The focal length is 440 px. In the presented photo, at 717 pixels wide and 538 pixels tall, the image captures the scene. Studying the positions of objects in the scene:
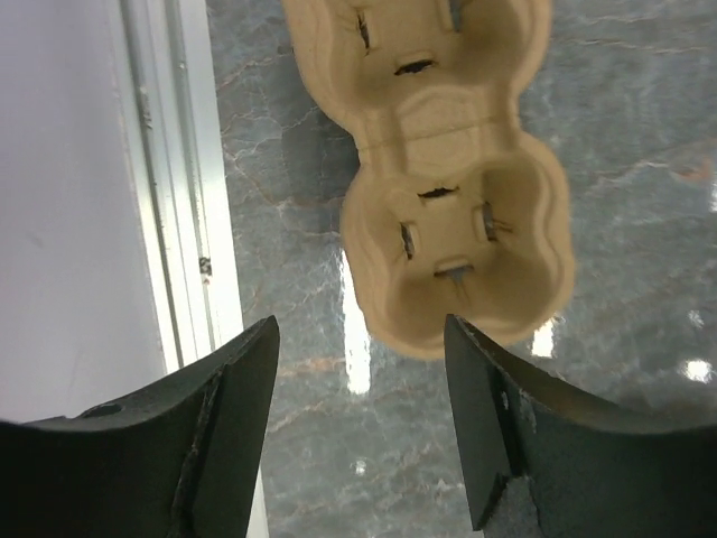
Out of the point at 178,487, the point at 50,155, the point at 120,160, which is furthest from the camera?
the point at 120,160

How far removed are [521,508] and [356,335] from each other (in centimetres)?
19.7

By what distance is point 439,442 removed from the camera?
29.3cm

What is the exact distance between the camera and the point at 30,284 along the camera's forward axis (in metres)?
0.203

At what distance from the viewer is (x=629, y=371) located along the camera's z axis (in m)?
0.273

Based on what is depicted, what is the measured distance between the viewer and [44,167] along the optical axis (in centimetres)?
21.2

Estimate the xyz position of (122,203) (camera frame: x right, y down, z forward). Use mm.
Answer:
(-150, -42, 270)

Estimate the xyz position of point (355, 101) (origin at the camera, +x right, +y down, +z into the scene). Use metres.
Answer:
(-0.004, -0.073, 0.190)

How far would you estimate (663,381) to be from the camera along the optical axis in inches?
10.82

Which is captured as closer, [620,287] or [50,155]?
[50,155]

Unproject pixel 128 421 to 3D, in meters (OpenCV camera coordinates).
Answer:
(-0.035, 0.022, 0.063)

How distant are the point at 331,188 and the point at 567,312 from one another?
0.519 feet

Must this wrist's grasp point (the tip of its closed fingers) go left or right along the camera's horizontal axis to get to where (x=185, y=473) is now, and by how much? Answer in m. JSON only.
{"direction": "left", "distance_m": 0.028}

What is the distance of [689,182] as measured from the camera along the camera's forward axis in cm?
23.8

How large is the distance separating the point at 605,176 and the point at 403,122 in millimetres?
127

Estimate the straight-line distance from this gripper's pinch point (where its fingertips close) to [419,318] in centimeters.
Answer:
8.2

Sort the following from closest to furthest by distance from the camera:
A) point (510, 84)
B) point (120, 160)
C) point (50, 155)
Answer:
point (510, 84)
point (50, 155)
point (120, 160)

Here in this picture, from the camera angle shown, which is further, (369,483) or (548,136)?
(369,483)

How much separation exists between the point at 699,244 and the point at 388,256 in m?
0.184

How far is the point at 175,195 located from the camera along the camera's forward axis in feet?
0.855

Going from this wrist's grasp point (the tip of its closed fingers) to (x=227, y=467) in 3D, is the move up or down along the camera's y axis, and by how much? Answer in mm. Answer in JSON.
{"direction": "down", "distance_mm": 24}

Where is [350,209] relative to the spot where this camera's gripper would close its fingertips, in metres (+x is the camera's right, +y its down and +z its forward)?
(-0.005, -0.046, 0.049)

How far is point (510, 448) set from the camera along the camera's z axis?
0.271 ft

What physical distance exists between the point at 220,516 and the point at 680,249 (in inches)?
10.71

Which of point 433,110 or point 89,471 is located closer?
point 89,471

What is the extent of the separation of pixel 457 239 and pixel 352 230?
70 mm

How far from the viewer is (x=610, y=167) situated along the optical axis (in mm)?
237
